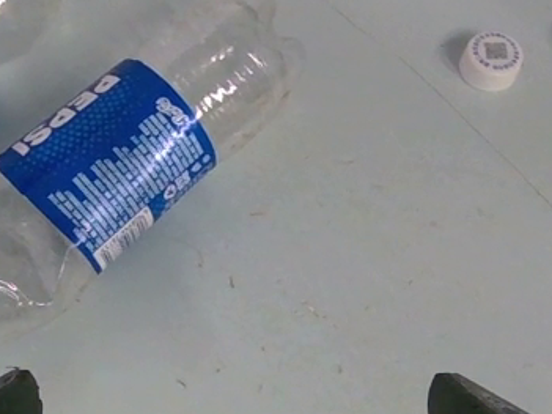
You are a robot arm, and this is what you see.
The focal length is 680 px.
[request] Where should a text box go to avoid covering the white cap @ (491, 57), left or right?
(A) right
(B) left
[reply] (B) left
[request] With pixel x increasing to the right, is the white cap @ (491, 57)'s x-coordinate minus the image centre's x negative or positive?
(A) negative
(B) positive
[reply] (B) positive
